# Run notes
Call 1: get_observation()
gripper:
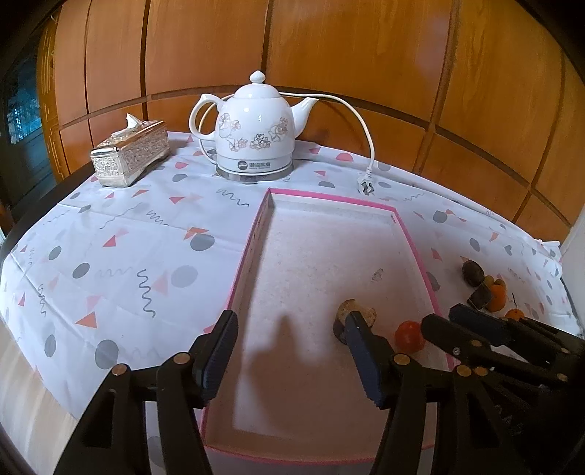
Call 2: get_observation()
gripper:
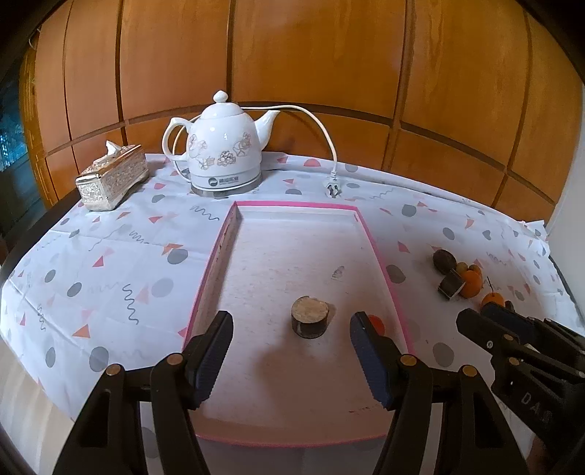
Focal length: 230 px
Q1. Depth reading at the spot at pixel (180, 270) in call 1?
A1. 225 mm

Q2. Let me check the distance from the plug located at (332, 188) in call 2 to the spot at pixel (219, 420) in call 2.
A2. 403 mm

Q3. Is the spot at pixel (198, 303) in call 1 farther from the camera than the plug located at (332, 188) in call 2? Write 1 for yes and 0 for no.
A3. 0

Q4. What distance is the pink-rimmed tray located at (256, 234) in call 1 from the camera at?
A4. 250 mm

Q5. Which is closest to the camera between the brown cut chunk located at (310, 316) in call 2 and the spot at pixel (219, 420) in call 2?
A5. the spot at pixel (219, 420) in call 2

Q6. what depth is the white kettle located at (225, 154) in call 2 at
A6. 349 mm

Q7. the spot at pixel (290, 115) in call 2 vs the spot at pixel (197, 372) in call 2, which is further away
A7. the spot at pixel (290, 115) in call 2

